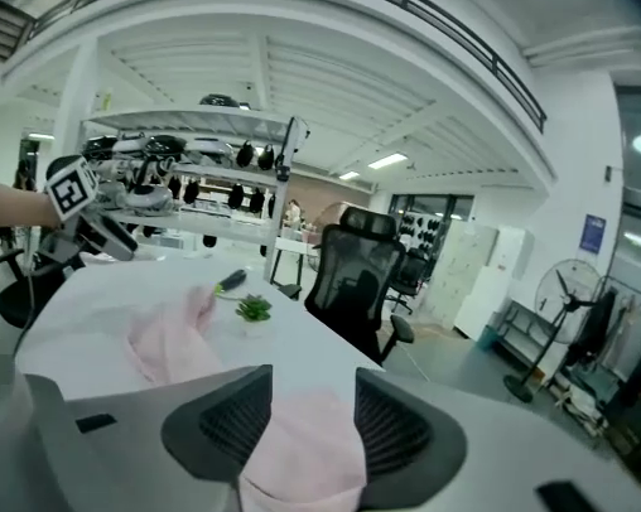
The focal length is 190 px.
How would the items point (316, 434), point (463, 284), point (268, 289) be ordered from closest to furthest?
point (316, 434), point (268, 289), point (463, 284)

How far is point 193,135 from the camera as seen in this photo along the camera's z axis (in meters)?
1.403

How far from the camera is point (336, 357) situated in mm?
367

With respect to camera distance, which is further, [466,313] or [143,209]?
[466,313]

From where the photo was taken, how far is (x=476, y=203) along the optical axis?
2.896 m

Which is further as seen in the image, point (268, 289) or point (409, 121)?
point (409, 121)

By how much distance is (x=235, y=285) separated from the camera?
0.535 metres

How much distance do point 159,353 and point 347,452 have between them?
1.132 ft

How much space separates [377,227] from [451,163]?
10.700 feet

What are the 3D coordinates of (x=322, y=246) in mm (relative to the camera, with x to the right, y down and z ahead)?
(12, -59, 1174)

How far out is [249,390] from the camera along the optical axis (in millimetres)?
66

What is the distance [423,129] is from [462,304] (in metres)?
2.591

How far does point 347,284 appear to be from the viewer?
3.645 feet

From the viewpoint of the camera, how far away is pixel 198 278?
55.2 centimetres

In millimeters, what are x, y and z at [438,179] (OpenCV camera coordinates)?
(2700, -1802, 3912)

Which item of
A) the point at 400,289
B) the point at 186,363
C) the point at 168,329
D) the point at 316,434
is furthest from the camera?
the point at 400,289

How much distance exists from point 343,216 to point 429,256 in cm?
376.3

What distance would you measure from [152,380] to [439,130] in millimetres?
3366

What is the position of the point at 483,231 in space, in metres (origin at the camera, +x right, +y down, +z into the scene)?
(2.441, -0.426, 2.373)

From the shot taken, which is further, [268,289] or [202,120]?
[202,120]

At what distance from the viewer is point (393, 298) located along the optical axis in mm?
3378

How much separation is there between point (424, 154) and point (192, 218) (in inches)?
147.84

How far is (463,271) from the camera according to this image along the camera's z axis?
2.559 metres
